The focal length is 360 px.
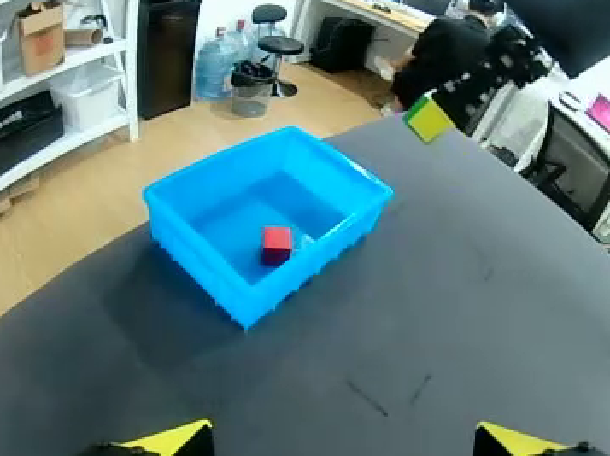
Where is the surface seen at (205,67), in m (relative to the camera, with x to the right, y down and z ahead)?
(-0.603, -0.983, 1.964)

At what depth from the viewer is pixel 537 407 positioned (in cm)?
31.5

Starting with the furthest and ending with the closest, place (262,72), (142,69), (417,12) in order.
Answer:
(417,12)
(262,72)
(142,69)

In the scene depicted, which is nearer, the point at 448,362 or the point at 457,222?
the point at 448,362

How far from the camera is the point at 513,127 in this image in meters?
2.486

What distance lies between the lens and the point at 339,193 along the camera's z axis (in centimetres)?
46.0

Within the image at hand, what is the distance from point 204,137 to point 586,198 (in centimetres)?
179.5

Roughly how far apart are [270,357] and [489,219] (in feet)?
1.453

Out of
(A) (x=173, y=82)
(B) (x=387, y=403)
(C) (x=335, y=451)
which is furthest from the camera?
(A) (x=173, y=82)

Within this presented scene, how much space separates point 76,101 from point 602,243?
2.273 metres

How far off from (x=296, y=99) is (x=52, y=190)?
1.590 metres

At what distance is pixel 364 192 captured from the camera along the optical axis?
431mm

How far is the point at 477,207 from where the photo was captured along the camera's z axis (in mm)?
570

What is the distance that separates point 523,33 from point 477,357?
0.334 metres

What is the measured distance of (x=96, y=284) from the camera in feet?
1.081

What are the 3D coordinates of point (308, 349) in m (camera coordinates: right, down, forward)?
(0.002, 0.113, 0.325)

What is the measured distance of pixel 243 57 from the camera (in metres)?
2.039

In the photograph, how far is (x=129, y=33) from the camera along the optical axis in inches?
51.32

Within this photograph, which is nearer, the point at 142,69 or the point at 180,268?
the point at 180,268

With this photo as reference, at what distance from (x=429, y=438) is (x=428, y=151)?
538 millimetres

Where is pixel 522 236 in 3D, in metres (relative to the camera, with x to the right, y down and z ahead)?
(0.375, 0.001, 0.547)

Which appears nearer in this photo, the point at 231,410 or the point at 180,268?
the point at 231,410

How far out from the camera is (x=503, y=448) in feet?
0.242
